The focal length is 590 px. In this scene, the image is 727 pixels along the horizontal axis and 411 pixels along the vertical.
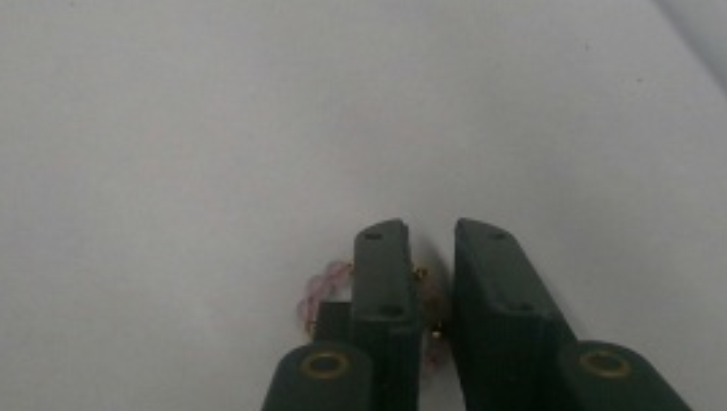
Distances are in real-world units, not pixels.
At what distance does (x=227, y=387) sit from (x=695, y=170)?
0.101m

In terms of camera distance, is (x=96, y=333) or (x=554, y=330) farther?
(x=96, y=333)

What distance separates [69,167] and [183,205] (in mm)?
24

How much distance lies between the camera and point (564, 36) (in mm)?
125

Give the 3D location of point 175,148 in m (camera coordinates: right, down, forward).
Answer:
(-0.037, -0.011, 0.118)

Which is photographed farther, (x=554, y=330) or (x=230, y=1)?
(x=230, y=1)

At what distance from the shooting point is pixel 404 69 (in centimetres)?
12.3

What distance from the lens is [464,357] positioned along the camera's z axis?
0.268 feet

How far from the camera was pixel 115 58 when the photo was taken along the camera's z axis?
0.123m

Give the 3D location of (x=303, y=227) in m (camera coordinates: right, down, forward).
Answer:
(-0.012, 0.004, 0.115)

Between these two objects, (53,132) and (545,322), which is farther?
(53,132)

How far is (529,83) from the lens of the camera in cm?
12.2

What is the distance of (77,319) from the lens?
0.363 ft

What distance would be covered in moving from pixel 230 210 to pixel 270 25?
0.131 feet

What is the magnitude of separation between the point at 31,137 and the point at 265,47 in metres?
0.050

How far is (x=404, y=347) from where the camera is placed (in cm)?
6.9

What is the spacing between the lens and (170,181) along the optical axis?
0.117 metres

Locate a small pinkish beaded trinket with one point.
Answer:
[319,295]
